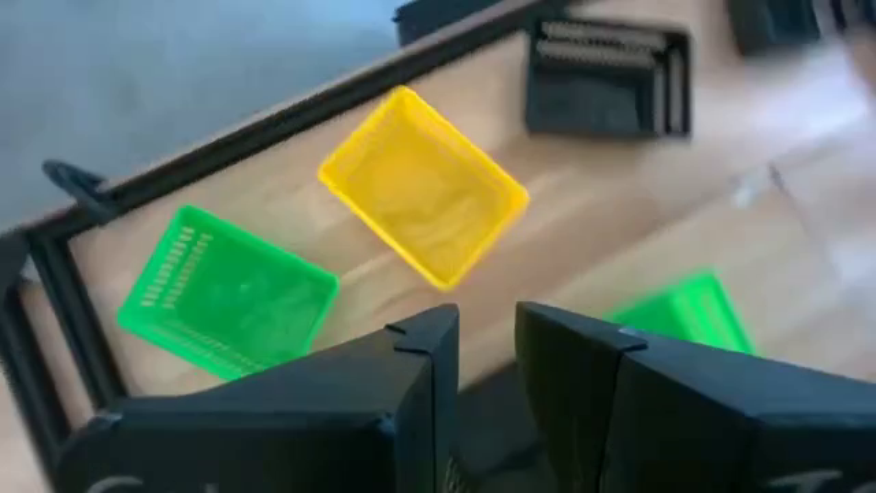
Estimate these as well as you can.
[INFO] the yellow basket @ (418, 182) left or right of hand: left
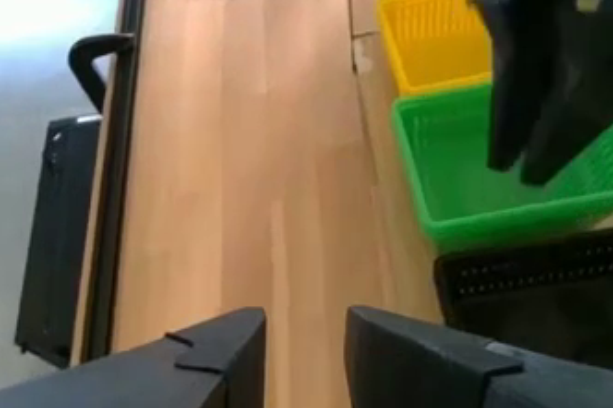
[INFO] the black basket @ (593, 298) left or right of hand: right
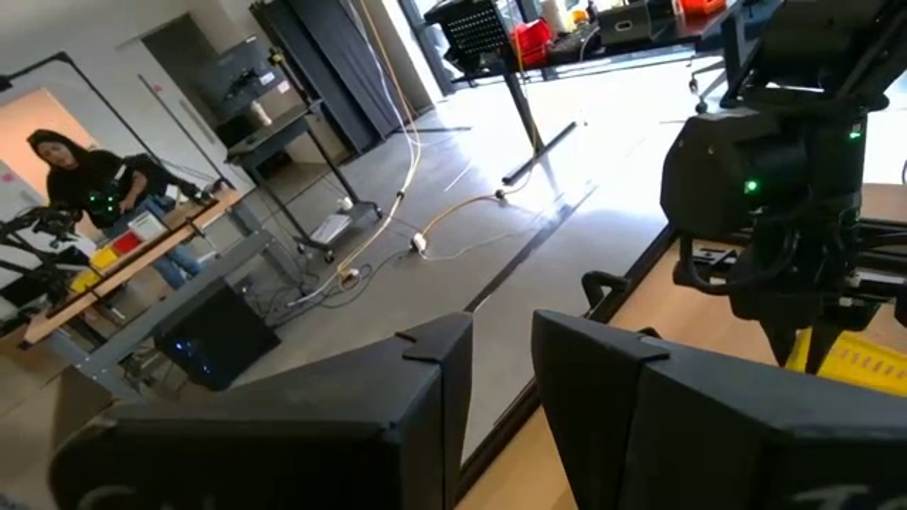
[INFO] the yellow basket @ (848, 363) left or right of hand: right
